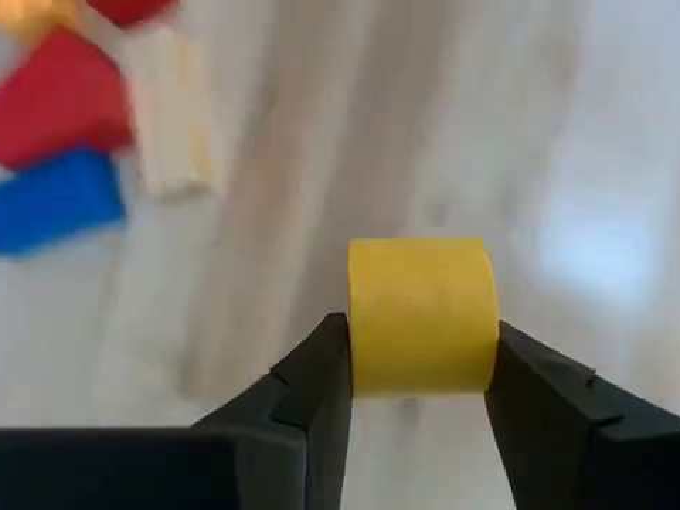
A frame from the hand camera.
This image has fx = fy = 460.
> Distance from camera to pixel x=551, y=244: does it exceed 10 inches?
no
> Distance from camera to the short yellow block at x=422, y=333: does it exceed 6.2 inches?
no
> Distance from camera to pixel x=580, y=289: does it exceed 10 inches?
no
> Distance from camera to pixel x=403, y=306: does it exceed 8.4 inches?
no
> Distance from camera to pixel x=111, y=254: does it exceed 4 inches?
yes
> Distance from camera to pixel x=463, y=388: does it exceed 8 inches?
no
